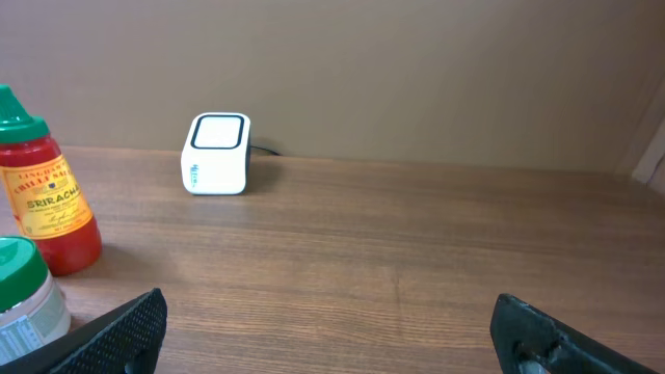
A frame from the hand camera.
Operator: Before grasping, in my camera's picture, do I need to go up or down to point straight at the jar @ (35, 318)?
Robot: down
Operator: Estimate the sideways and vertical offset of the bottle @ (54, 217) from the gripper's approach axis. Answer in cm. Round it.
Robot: left: 26, down: 8
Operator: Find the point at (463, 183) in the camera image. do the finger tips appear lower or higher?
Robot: lower
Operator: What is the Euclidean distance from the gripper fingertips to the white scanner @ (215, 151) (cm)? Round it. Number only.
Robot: 43
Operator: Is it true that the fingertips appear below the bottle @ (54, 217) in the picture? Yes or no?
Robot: yes
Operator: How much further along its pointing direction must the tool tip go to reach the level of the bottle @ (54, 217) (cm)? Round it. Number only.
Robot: 20
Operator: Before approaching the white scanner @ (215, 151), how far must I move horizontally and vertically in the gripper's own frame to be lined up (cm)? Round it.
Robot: left: 16, down: 8
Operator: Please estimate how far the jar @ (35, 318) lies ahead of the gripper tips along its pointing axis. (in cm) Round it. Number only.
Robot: 11
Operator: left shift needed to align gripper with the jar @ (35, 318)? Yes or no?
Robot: yes
